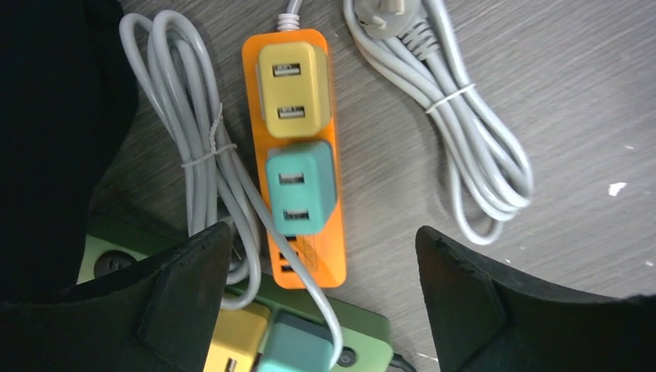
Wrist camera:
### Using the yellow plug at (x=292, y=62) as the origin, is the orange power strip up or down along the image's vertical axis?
down

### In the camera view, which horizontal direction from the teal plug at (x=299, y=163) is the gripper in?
right

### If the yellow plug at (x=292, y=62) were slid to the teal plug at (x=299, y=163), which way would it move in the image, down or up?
down

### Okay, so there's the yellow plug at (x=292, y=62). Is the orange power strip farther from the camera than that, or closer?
farther

